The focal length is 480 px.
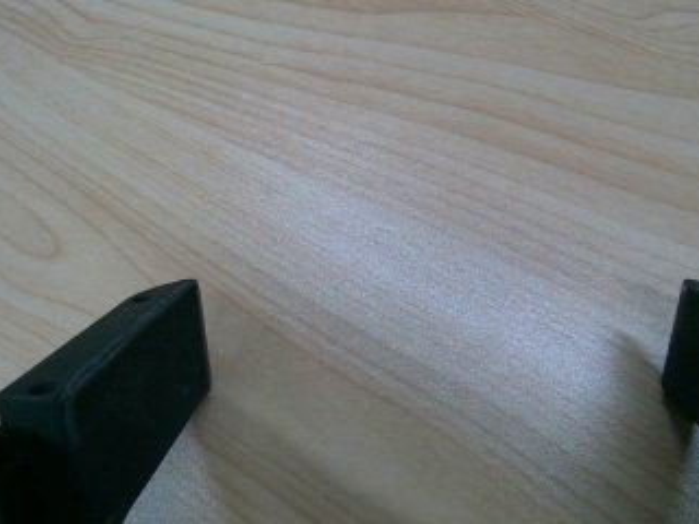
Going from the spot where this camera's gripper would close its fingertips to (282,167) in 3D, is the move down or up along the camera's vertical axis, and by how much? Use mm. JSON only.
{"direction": "up", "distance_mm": 31}

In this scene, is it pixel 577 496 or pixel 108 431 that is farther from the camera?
pixel 577 496

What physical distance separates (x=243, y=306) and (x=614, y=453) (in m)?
0.082

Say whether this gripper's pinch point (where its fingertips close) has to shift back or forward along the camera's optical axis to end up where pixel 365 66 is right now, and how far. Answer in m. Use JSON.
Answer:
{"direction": "forward", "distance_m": 0.027}

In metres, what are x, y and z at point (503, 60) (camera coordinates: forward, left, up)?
(0.135, -0.045, 0.059)

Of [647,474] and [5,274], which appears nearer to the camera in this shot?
[647,474]

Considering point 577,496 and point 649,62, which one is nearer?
point 577,496

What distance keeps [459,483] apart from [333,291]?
47mm

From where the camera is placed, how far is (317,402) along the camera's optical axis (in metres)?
0.097

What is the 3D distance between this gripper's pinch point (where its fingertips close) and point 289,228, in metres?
0.036

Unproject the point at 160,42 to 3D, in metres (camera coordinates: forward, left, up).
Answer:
(0.152, 0.058, 0.068)

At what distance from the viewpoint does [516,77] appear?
13.2 centimetres

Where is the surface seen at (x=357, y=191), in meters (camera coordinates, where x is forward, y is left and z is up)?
(0.119, -0.002, 0.018)

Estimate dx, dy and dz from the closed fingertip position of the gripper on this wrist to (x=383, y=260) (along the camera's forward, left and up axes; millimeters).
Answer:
(-1, 11, 7)

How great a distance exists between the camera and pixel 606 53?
0.133 metres

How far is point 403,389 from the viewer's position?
0.317ft

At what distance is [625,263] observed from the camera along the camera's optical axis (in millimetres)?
103

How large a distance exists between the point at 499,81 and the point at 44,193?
12.5cm

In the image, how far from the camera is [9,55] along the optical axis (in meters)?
0.156

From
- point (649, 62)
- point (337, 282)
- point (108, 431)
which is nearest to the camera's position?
point (108, 431)

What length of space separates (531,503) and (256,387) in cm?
5.8

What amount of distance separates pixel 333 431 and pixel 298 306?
0.028m

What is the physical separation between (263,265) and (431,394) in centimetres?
4.8

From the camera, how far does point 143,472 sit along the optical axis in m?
0.067

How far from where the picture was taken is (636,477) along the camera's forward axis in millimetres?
85

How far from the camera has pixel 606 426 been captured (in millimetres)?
89

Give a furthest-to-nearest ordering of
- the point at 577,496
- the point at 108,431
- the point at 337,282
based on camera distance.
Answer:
1. the point at 337,282
2. the point at 577,496
3. the point at 108,431
